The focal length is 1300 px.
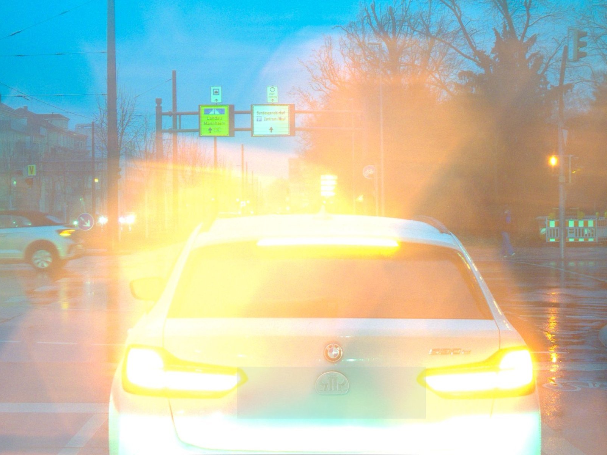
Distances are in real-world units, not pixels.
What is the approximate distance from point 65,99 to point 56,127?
40.0 inches

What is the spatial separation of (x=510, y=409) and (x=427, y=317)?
0.46 m

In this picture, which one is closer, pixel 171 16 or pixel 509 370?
pixel 509 370

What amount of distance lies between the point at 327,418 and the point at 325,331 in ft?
1.06

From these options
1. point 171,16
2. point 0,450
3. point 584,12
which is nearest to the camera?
point 0,450

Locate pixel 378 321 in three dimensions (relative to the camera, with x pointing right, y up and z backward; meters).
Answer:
(0.28, -0.35, -4.91)

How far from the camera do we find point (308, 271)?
4915 mm

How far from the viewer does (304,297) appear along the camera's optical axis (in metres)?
4.93

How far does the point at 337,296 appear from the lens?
4.91 m

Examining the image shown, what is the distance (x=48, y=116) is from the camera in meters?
48.6

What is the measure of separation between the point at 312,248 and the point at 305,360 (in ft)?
1.58

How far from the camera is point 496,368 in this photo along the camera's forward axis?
4.91m

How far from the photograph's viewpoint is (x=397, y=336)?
4.92 m

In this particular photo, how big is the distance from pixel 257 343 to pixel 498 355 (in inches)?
35.9

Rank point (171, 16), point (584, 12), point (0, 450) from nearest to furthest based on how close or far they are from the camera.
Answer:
point (0, 450) → point (584, 12) → point (171, 16)

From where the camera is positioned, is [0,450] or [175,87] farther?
[175,87]

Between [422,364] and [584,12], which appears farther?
[584,12]

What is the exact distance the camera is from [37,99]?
48.6m

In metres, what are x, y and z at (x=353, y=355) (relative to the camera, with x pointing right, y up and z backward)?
(0.19, -0.48, -4.87)

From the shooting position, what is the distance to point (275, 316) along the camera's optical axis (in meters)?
4.90

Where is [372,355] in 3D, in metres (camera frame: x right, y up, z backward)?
(0.26, -0.47, -4.87)

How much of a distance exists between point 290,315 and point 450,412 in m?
0.70

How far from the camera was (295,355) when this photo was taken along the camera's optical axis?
488 cm
